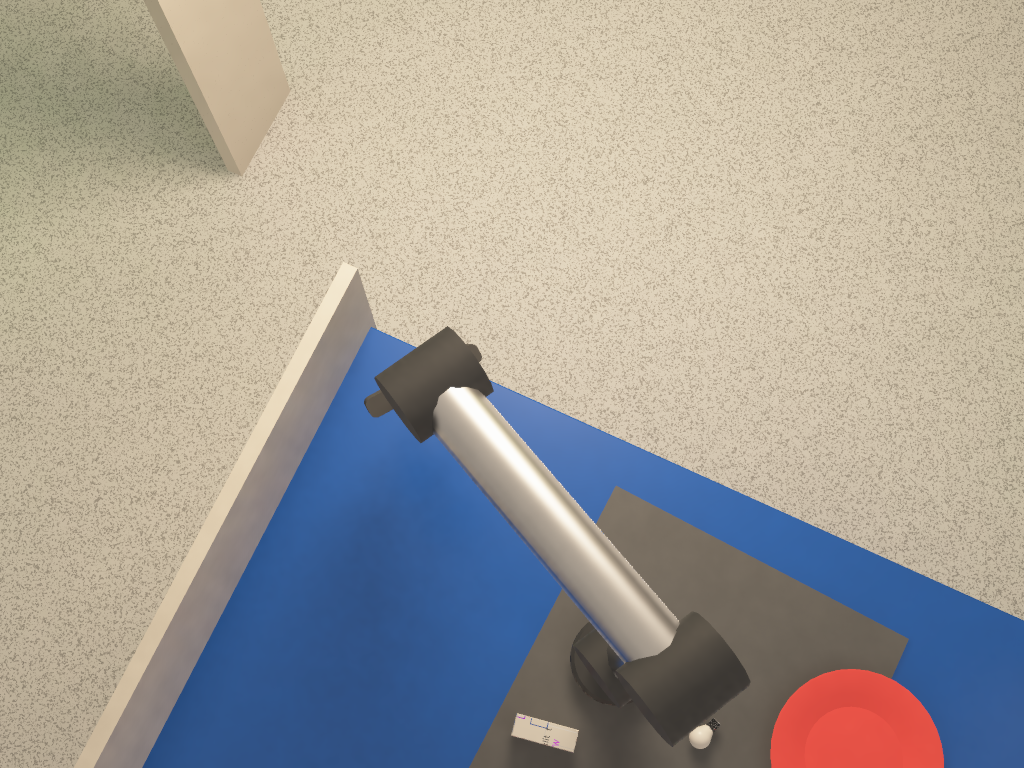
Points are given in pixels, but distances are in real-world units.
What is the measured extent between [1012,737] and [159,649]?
1080mm

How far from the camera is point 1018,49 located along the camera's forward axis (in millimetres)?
2596

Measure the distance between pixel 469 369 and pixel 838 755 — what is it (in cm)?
73.5

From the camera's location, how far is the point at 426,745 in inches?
63.05

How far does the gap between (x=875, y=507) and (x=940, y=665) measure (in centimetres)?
73.1

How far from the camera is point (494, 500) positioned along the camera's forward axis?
127.4cm

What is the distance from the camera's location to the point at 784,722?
1593mm

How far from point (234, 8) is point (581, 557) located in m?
1.354

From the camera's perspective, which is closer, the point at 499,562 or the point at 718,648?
the point at 718,648

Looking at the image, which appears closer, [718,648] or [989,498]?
[718,648]

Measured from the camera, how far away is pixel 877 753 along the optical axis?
159.6cm

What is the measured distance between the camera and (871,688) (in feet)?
5.277

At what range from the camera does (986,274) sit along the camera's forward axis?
8.086ft

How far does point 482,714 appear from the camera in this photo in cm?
161.2

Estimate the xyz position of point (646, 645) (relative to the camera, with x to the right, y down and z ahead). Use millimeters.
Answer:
(128, 250, 1186)

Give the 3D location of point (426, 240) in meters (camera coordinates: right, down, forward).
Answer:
(-0.170, -0.286, 2.475)

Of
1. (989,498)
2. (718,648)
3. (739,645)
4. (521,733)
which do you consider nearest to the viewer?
(718,648)
